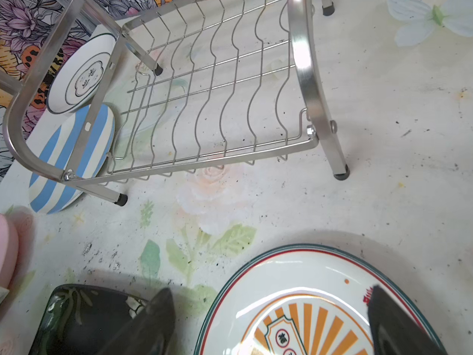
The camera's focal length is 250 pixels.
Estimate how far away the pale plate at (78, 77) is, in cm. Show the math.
Actual span ≈ 18.6 cm
Edges: (59, 113), (101, 34)
Span in the image = √((101 - 59)² + (113 - 34)²) = 89 px
Distance from the camera = focal length × actual span / span in the image = 250 × 18.6 / 89 = 52.2 cm
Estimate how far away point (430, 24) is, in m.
0.286
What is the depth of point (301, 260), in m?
0.226
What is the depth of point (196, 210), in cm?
30.9
